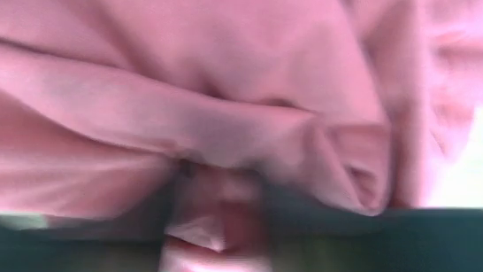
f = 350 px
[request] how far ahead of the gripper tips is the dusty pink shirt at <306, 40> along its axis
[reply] ~2.2 centimetres
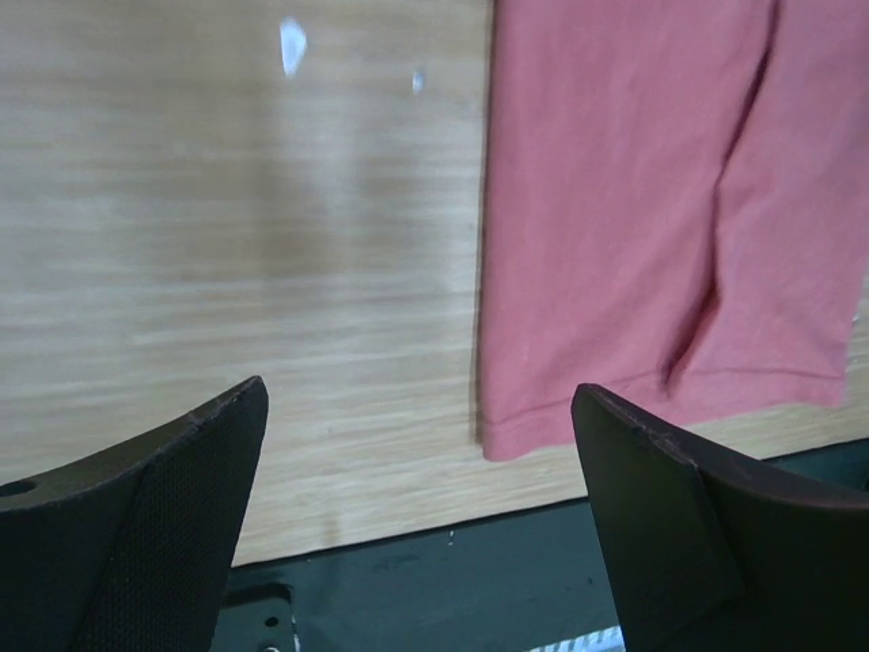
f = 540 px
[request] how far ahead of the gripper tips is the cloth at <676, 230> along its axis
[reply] ~12.4 centimetres
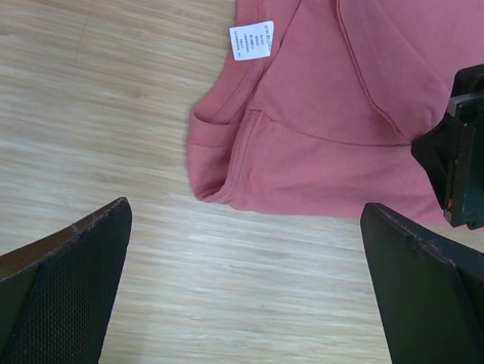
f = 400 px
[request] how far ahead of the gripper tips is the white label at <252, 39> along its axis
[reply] ~18.9 centimetres
